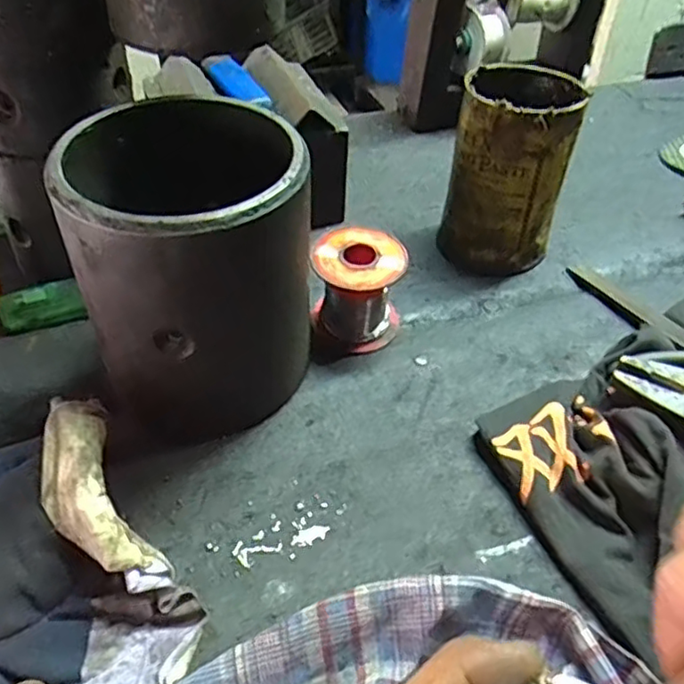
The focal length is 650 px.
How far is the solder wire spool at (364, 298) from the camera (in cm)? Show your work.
Edges: (359, 226), (359, 354)
Physical span ≈ 7.5 cm
Span in the image = 354 - 226 = 128 px
Distance from the camera = focal length · physical span / span in the image = 650 · 7.5 / 128 = 38.1 cm
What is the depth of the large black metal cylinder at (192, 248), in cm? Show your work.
Edges: (179, 97), (179, 442)
Physical span ≈ 17.1 cm
Span in the image = 442 - 97 = 345 px
Distance from the camera = focal length · physical span / span in the image = 650 · 17.1 / 345 = 32.2 cm
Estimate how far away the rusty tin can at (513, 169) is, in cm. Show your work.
Edges: (532, 63), (493, 277)
Physical span ≈ 14.3 cm
Span in the image = √((532 - 493)² + (277 - 63)²) = 218 px
Distance from the camera = focal length · physical span / span in the image = 650 · 14.3 / 218 = 42.6 cm
